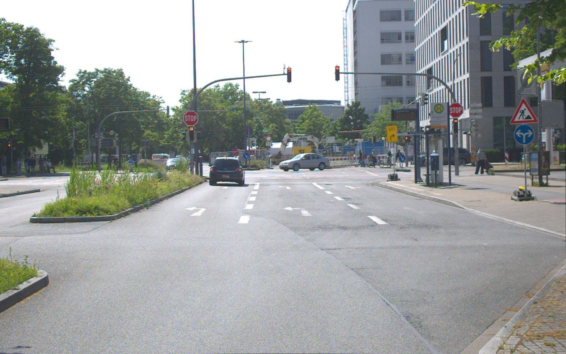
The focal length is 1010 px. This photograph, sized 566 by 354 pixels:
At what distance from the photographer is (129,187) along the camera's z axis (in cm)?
2505

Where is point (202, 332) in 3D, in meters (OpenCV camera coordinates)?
(-0.67, 1.36, 8.68)

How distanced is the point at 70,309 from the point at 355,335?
2990 mm

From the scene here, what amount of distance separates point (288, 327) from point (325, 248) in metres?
7.85

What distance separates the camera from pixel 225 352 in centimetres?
774

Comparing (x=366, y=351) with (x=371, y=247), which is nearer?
(x=366, y=351)

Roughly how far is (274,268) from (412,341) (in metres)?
5.55

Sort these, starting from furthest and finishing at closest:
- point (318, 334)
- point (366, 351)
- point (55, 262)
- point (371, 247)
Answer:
point (371, 247), point (55, 262), point (318, 334), point (366, 351)

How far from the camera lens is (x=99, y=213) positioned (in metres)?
23.0

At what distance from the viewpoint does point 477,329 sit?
8.80m

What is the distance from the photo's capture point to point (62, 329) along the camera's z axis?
28.7ft

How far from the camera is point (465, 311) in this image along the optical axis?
9855 millimetres

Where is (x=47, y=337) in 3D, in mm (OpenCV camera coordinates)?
(-1949, 1362, 8431)

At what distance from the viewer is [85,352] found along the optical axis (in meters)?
7.83

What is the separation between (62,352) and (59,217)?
15.5m

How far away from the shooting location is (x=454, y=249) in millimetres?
16470

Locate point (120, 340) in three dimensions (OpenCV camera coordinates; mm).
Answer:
(-1314, 1356, 8240)

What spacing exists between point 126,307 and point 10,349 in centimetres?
220

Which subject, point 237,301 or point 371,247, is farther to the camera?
point 371,247

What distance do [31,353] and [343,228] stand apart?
1391 centimetres

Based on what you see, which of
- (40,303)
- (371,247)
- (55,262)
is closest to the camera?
(40,303)

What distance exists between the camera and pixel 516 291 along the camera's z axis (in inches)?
448

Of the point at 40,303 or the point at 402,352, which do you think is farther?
the point at 40,303
